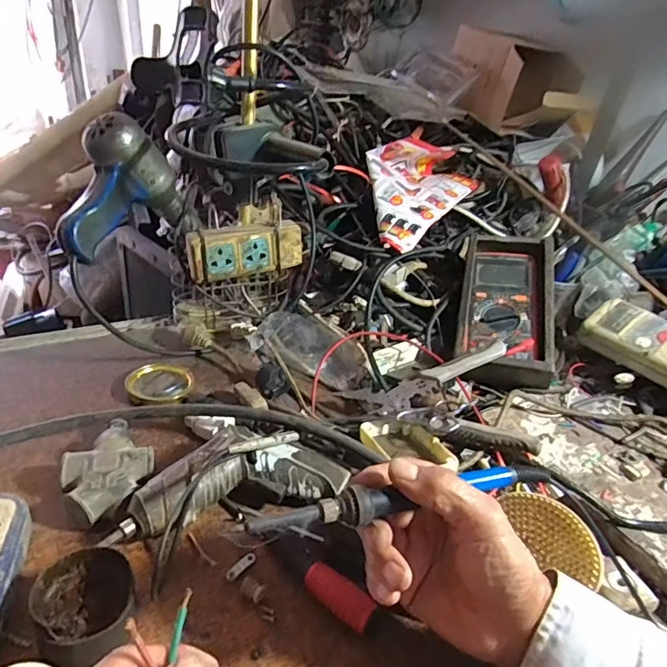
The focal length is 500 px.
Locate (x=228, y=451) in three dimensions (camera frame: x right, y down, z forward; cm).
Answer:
(-8.2, 9.3, 39.1)

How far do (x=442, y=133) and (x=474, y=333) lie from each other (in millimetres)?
521

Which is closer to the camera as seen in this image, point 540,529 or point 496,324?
point 540,529

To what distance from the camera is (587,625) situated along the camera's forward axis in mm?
277

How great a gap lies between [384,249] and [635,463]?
37.3 cm

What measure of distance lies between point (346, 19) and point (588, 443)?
1.263 m

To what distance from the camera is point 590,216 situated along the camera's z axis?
0.816m

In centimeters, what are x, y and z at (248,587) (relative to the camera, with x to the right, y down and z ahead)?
(-6.0, 18.0, 35.2)

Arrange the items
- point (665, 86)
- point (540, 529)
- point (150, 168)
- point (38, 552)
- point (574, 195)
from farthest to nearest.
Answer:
point (665, 86), point (574, 195), point (150, 168), point (540, 529), point (38, 552)

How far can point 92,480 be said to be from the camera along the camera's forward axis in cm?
38.2

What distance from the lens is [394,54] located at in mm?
1418

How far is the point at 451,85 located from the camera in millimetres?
1071

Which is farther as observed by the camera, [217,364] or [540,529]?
[217,364]

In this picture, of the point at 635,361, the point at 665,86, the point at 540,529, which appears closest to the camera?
the point at 540,529

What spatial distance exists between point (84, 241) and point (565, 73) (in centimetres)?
107.7

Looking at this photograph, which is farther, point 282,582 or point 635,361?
point 635,361

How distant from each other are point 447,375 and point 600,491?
0.568 feet

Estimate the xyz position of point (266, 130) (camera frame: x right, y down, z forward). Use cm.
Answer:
(-7.6, -22.9, 56.2)

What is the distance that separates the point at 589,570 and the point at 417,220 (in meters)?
0.452

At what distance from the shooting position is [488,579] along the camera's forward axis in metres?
0.278

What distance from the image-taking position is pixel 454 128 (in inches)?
35.94

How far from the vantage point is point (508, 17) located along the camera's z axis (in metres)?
1.081

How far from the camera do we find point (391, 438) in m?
0.493
